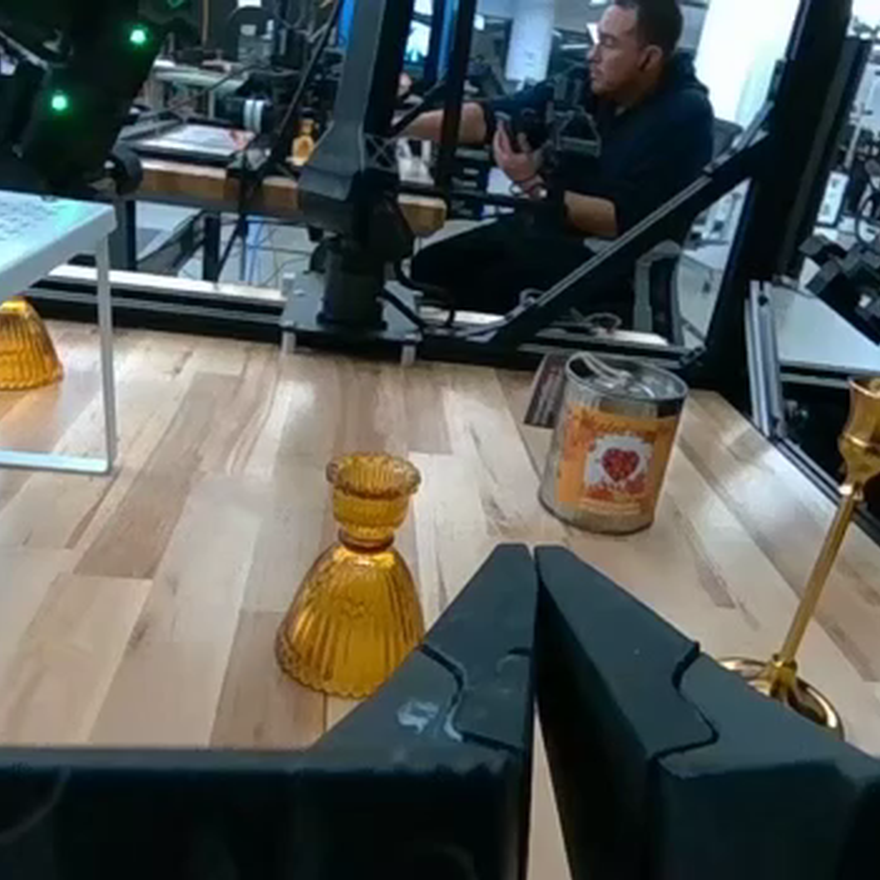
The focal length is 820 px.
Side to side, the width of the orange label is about 6 cm.
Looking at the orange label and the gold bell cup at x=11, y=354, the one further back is the gold bell cup.
